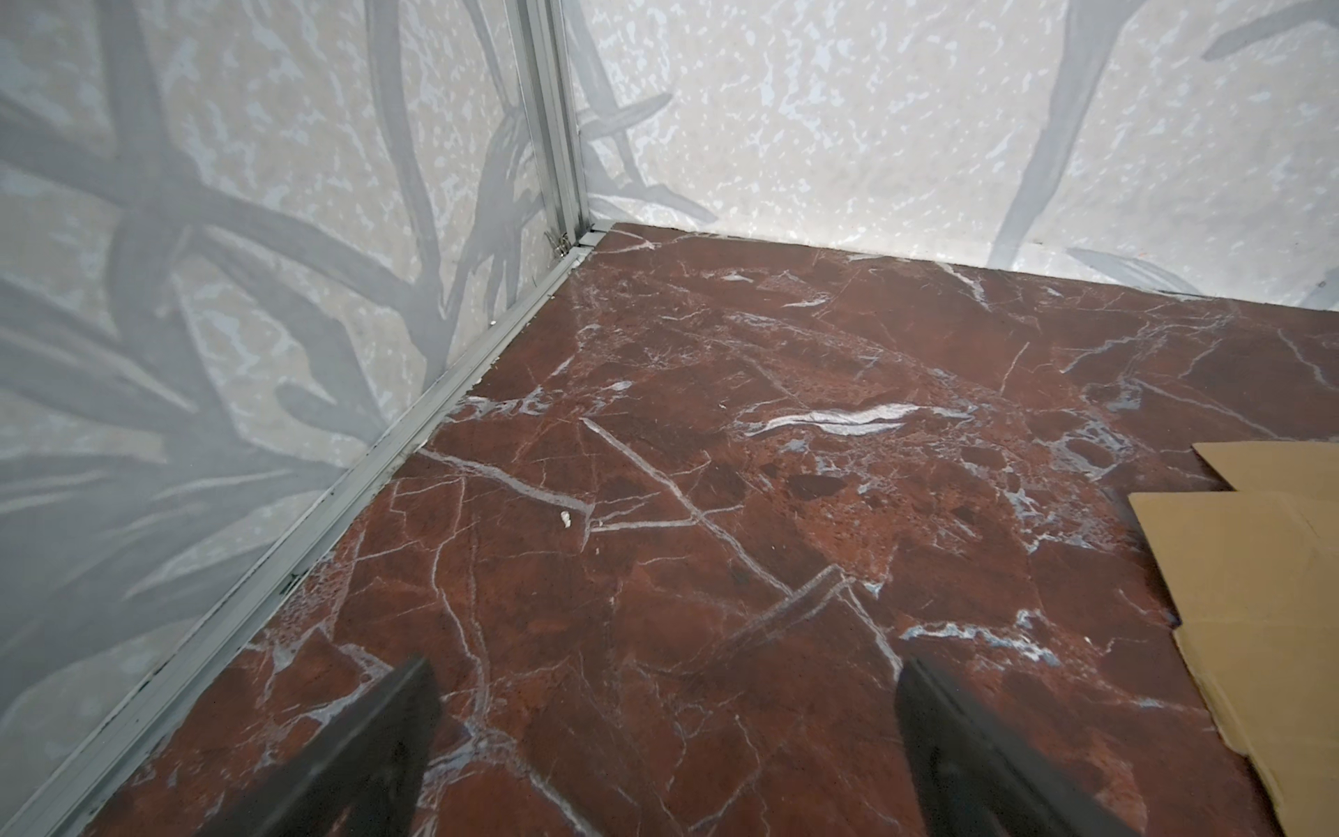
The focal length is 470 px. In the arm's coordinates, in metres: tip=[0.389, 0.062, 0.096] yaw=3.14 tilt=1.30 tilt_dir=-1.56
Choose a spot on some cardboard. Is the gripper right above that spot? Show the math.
Cardboard: pixel (1224, 588)
Spot straight below the gripper: (673, 795)
Offset right in the picture ≈ 0.217 m
Offset up in the picture ≈ 0.055 m
Picture right, in the arm's axes = (cos(yaw), sin(yaw)) = (cos(3.14), sin(3.14)) = (-1.000, 0.002)
Picture up, in the arm's axes = (-sin(yaw), cos(yaw)) = (-0.002, -1.000)
Move = offset right × picture right + offset up × picture up = 0.217 × (-1.000, 0.002) + 0.055 × (-0.002, -1.000) = (-0.217, -0.055) m
Target = tip + move = (0.389, 0.062) + (-0.217, -0.055) = (0.172, 0.007) m
Distance to move = √((-0.217)² + (-0.055)²) = 0.224 m
Lined up (within 0.02 m)? 0.224 ≥ 0.02, so no
